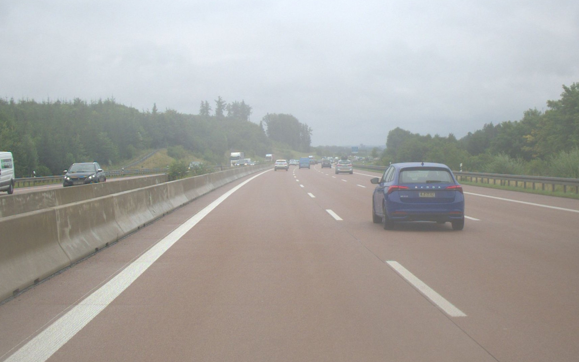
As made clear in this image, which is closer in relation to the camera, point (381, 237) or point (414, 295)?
point (414, 295)

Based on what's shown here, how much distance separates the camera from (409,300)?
1263 cm

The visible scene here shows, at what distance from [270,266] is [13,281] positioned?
4.94m

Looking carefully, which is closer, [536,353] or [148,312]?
[536,353]

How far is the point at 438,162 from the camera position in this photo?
75.0 feet

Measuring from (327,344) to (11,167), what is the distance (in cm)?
5798

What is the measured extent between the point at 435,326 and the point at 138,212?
1416cm

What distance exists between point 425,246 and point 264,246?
284 centimetres

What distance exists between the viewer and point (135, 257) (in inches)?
708

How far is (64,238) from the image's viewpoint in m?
15.9

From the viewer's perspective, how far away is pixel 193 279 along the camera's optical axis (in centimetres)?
1481

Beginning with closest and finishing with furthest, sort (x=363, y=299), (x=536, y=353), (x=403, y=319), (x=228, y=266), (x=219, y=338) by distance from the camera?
(x=536, y=353)
(x=219, y=338)
(x=403, y=319)
(x=363, y=299)
(x=228, y=266)

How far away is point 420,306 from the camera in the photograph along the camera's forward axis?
1219 centimetres

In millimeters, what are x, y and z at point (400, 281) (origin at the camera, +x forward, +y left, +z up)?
(14657, -1411, -1264)

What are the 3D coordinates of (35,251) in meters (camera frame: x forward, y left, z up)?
(13.95, 3.09, -0.84)

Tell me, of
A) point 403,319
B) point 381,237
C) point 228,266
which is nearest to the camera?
point 403,319

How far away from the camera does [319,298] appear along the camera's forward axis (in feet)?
42.1

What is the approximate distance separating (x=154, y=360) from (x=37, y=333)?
1.83 metres

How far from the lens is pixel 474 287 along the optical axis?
14.0 m

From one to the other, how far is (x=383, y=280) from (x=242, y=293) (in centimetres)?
229

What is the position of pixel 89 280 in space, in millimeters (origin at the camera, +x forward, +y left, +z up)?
(14538, 2523, -1255)

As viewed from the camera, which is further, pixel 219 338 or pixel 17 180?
pixel 17 180

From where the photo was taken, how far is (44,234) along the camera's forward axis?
14.6 meters
